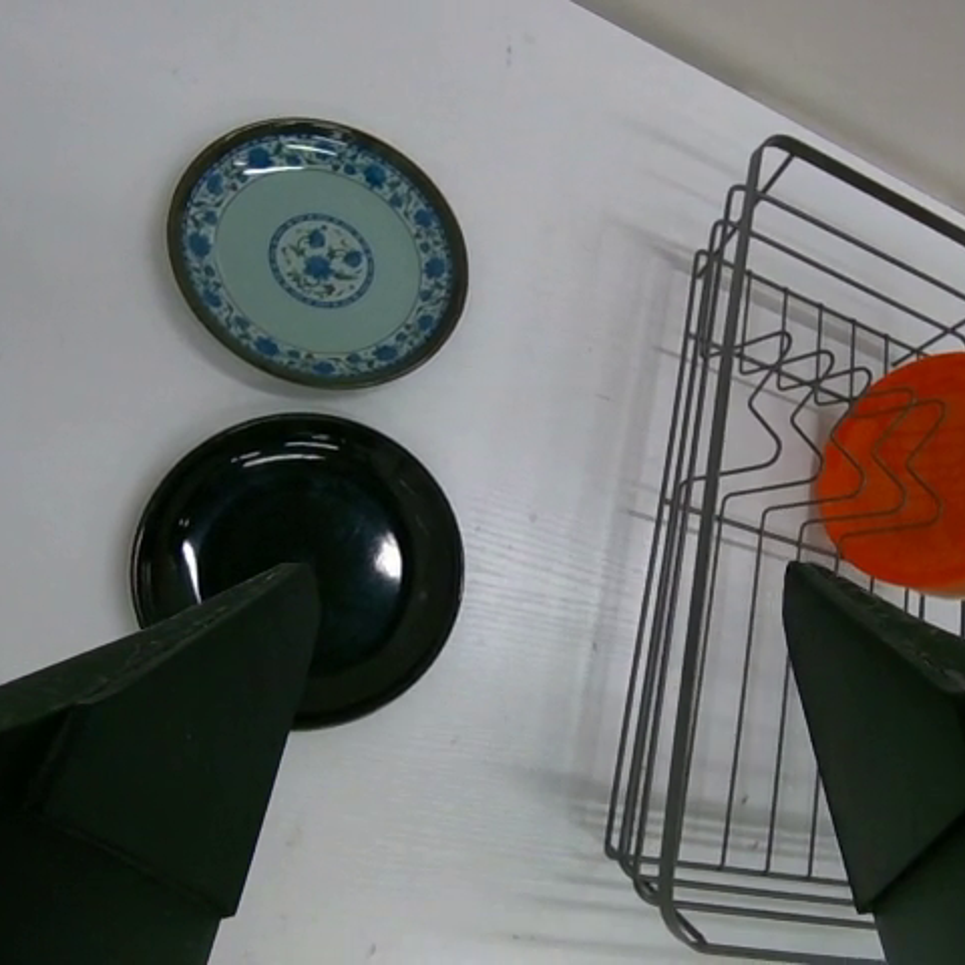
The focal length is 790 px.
- Check which is nearer my gripper tips — the glossy black plate at (324, 507) or the teal patterned plate at (318, 252).
- The glossy black plate
